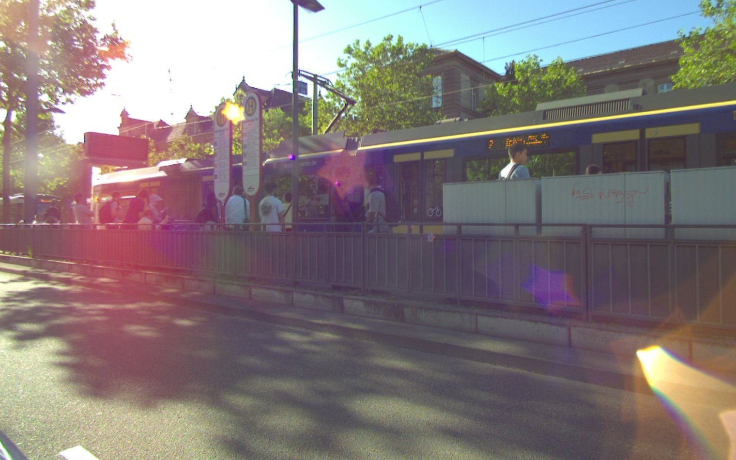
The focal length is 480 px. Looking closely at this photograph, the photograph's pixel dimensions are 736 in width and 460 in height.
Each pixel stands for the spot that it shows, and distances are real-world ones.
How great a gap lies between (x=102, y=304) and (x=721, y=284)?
909cm

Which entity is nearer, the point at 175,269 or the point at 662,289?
the point at 662,289

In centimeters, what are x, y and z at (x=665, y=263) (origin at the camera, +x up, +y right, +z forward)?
(-29, 266, 425)

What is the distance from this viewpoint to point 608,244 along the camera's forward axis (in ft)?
14.8

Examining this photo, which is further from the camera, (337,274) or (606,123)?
(606,123)

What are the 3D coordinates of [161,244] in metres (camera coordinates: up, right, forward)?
(-0.27, -4.12, 9.80)

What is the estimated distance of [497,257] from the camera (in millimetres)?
5250

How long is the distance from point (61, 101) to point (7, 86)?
3.88 meters

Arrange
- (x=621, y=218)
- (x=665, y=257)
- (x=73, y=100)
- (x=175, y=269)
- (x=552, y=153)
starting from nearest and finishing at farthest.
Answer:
1. (x=665, y=257)
2. (x=621, y=218)
3. (x=552, y=153)
4. (x=175, y=269)
5. (x=73, y=100)

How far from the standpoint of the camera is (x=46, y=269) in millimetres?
13391

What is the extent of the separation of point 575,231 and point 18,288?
38.2 ft

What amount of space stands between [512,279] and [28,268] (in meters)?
14.6

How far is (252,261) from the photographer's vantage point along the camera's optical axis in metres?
7.96

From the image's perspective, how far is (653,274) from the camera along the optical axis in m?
4.28

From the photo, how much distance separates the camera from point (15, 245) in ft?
50.9

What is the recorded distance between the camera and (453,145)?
31.8 ft

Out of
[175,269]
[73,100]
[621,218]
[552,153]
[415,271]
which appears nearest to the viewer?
[621,218]

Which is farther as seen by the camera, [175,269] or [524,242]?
[175,269]

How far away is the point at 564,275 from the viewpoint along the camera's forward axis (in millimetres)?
4769

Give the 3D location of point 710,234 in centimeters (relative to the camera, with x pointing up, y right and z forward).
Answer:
(-4, 296, 408)

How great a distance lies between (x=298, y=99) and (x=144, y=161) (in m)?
9.10

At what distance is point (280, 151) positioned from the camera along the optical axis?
1347 cm

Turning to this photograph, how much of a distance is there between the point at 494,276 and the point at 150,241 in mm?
7460
